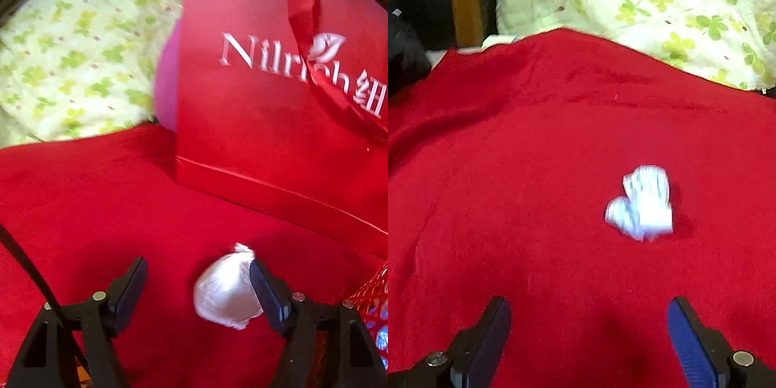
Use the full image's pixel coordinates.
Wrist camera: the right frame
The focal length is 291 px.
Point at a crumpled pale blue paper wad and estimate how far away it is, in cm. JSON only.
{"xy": [642, 204], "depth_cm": 24.2}
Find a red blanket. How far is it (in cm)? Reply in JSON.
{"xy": [493, 209], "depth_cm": 26.3}
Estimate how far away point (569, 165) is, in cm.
31.3
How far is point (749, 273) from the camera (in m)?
0.211
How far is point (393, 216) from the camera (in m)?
0.255
